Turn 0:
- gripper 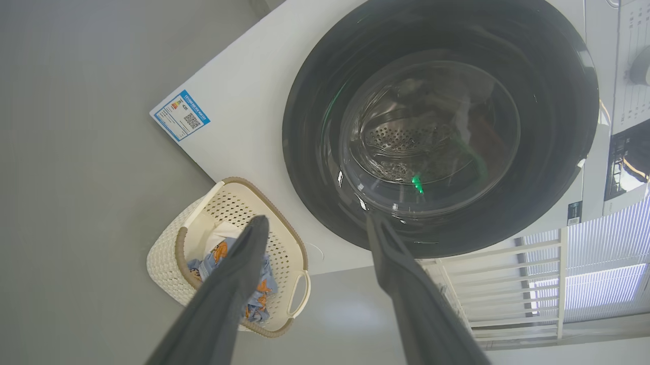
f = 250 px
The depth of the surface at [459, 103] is 16 inches.
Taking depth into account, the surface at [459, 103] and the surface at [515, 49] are 4 inches apart.
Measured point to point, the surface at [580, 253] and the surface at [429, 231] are 67 inches apart.
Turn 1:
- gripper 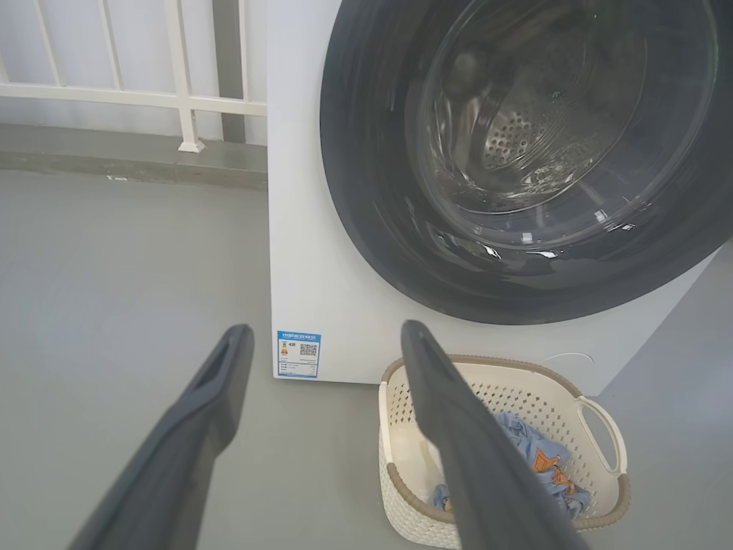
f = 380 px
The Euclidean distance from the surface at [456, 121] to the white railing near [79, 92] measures 44 inches.
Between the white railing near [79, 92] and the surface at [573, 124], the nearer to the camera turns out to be the surface at [573, 124].
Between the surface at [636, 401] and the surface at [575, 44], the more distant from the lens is the surface at [636, 401].
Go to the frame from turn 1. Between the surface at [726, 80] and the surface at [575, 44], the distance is 5 inches.
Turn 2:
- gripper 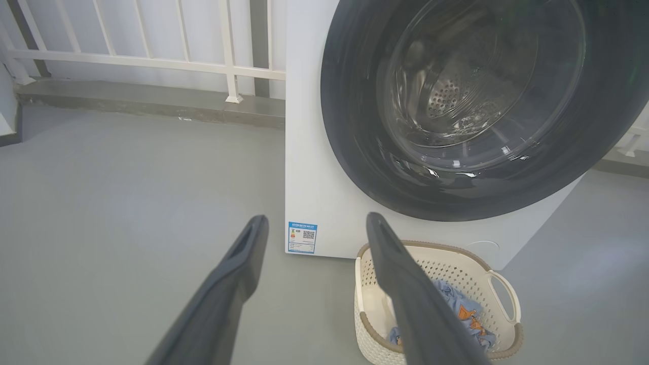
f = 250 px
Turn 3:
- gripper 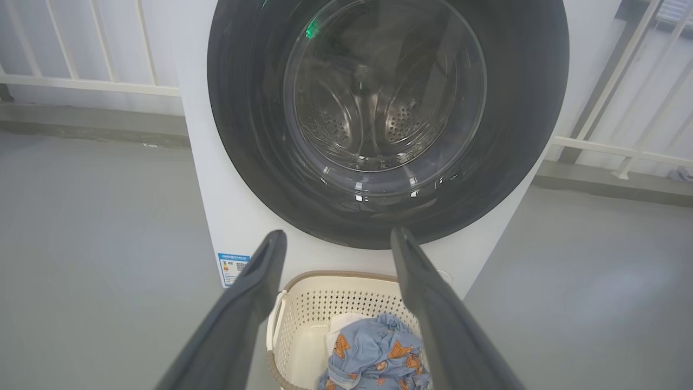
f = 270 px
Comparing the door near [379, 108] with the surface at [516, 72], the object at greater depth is the door near [379, 108].
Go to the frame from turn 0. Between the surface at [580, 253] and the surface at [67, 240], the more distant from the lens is the surface at [580, 253].
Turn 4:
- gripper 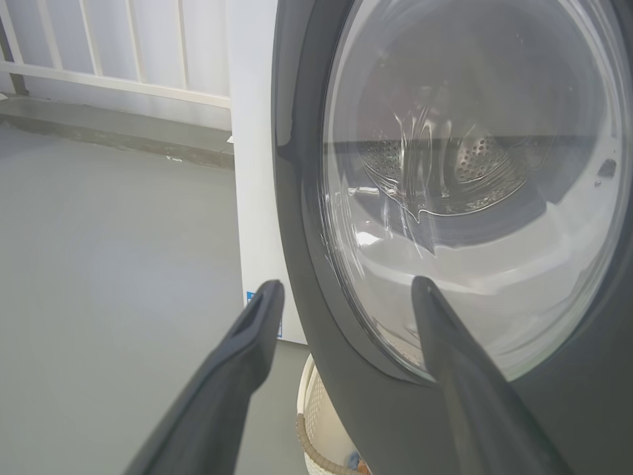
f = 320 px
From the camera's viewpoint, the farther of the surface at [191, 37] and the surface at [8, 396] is the surface at [191, 37].
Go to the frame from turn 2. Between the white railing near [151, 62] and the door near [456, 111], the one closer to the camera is the door.
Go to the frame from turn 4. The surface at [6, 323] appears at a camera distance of 25 inches.
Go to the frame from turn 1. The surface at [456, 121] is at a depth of 17 inches.
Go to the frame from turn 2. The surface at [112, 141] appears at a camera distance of 38 inches.
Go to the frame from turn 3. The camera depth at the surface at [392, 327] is 22 inches.
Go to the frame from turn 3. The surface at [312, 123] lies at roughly 17 inches from the camera.
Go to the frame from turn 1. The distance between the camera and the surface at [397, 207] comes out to 16 inches.
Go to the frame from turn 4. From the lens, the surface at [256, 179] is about 18 inches away.
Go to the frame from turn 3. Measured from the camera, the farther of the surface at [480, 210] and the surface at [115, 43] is the surface at [115, 43].
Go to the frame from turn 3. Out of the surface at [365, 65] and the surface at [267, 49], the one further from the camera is the surface at [365, 65].
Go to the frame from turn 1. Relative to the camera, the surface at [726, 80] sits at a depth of 14 inches.
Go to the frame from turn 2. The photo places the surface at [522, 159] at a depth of 17 inches.
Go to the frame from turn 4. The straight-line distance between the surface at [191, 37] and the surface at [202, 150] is 15 inches.
